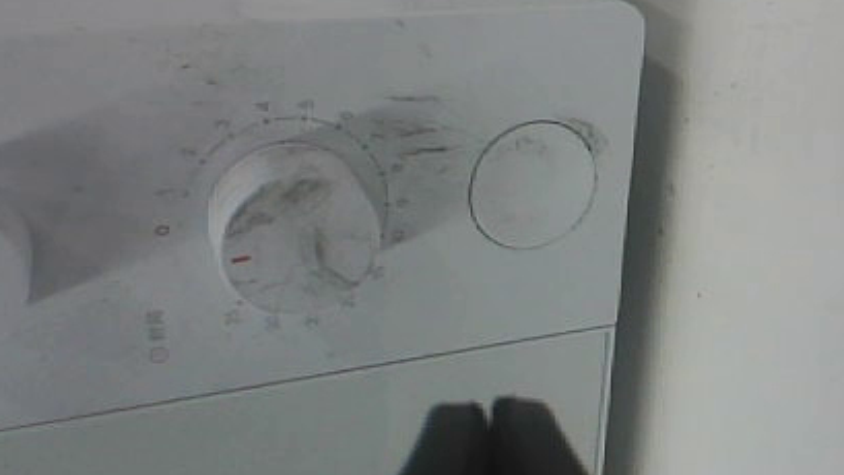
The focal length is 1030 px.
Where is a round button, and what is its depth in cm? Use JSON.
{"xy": [535, 186], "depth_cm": 26.5}
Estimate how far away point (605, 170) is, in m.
0.27
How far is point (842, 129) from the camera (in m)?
0.22
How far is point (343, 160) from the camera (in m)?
0.24
